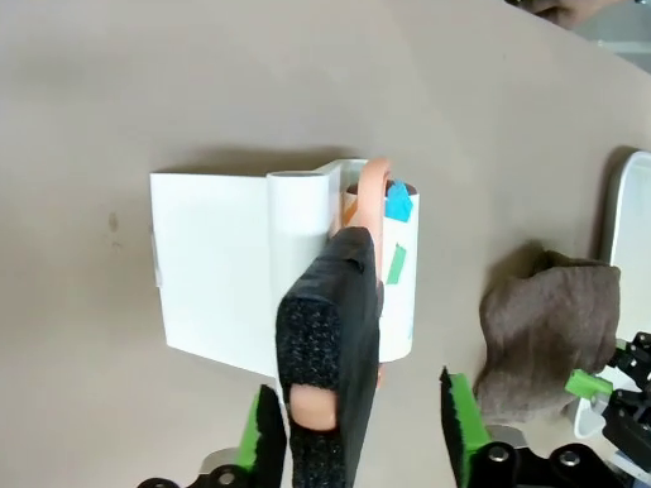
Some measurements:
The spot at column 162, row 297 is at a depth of 10.1in.
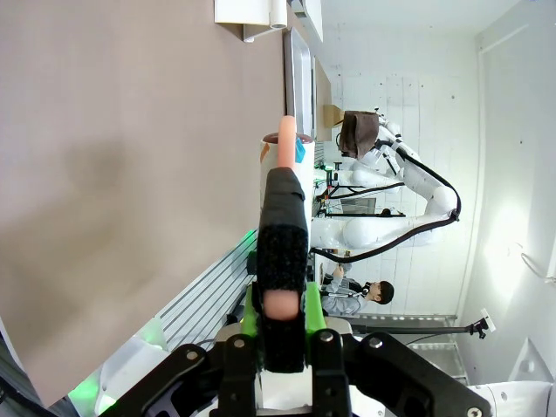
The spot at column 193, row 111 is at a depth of 14.7in.
